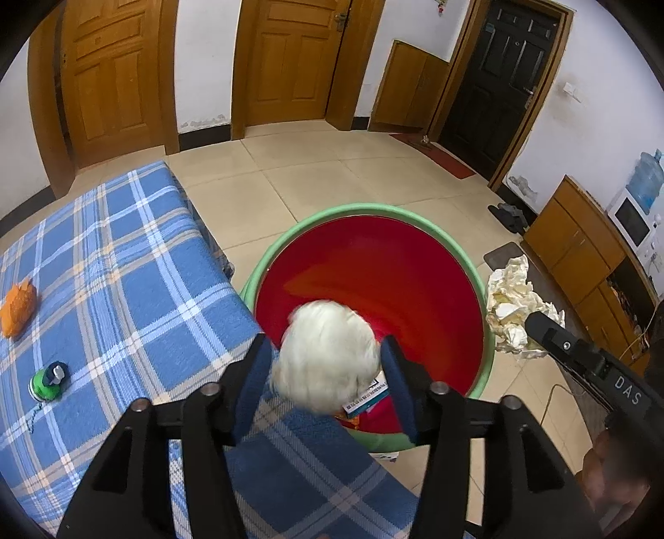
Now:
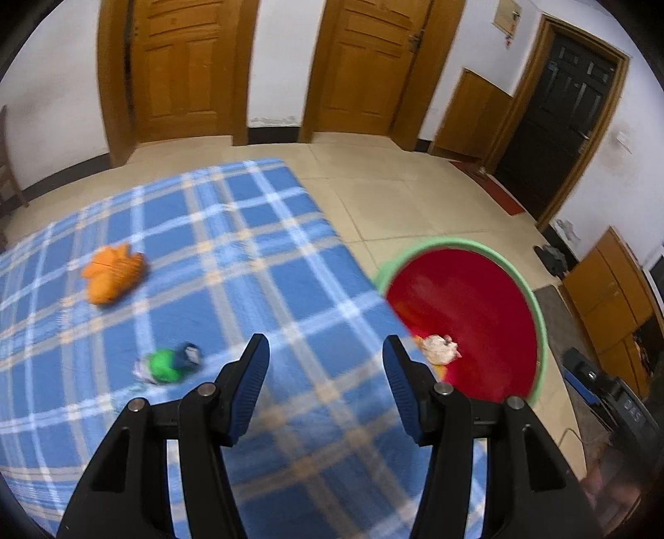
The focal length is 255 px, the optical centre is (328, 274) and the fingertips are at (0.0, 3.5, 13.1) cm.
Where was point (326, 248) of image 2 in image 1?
[179, 245]
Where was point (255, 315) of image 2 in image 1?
[107, 328]
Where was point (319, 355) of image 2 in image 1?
[156, 365]
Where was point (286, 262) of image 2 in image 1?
[139, 268]
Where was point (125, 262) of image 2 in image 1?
[20, 296]
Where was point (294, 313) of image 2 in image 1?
[137, 322]
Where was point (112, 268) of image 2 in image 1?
[12, 303]
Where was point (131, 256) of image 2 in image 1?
[26, 290]
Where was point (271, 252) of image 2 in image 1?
[127, 261]
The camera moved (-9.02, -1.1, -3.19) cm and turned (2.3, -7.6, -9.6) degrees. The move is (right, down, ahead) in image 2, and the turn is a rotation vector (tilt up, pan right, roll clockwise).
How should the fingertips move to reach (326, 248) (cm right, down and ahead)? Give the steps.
In image 1: (179, 245)
Lens distortion: too large to triangulate
Depth by eye ≈ 22.9 cm
Right of the camera = (x − centre x) × depth ÷ focal length = (326 − 328) × 22.9 ÷ 255 = -0.2 cm
Down from the camera = (y − centre y) × depth ÷ focal length = (248 − 274) × 22.9 ÷ 255 = -2.3 cm
Offset = (right, down, depth) − fingertips = (-0.2, -2.3, 22.9) − (0.0, 3.5, 13.1) = (-0.2, -5.8, 9.8) cm
Between the fingers? no
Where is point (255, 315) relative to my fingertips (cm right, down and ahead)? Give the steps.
In image 1: (107, 328)
Lens distortion: too large to triangulate
Depth by eye ≈ 17.6 cm
Right of the camera ≈ -5.3 cm
Down from the camera ≈ 3.0 cm
Offset = (right, down, depth) − fingertips = (-5.3, 3.0, 17.6) − (0.0, 3.5, 13.1) = (-5.3, -0.5, 4.5) cm
Between the fingers? no
